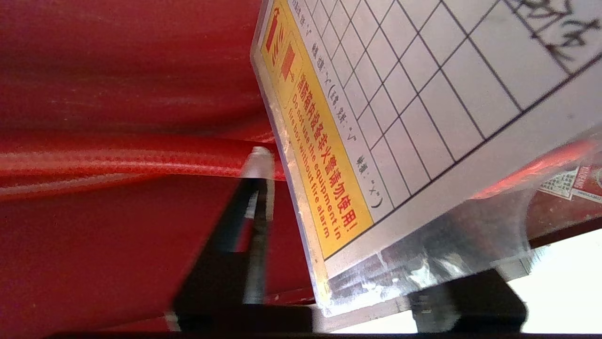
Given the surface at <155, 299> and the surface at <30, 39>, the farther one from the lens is the surface at <155, 299>.
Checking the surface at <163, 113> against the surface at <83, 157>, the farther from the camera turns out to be the surface at <163, 113>.
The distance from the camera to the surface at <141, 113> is 181mm.
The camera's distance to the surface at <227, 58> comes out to 179mm.
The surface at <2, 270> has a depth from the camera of 176mm.
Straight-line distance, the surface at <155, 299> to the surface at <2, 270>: 87mm.
